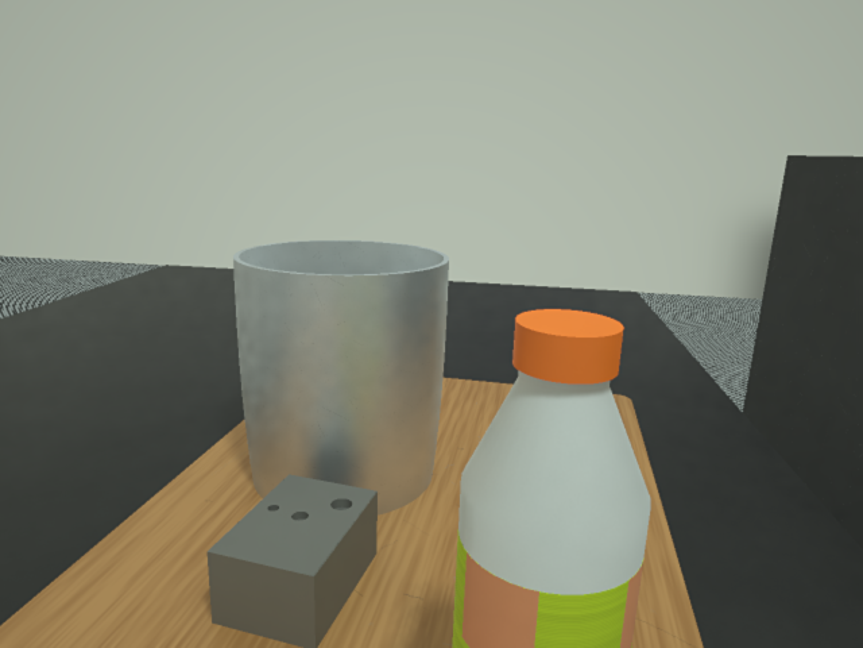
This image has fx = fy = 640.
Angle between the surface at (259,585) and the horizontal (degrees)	90
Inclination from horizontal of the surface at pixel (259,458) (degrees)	85
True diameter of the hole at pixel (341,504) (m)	0.011
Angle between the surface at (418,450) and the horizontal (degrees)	86
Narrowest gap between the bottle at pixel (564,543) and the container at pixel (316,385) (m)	0.146
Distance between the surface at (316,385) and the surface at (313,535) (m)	0.084
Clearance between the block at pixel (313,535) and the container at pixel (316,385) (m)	0.016
